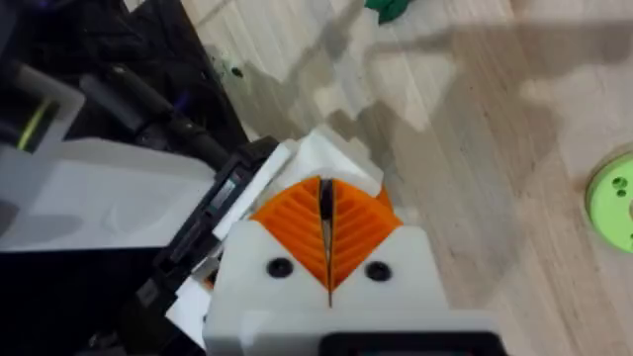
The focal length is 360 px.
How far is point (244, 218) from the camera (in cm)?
21.4
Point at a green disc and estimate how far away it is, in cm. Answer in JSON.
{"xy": [609, 191], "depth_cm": 29.5}
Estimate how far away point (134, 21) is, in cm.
41.2
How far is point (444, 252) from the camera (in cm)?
38.1
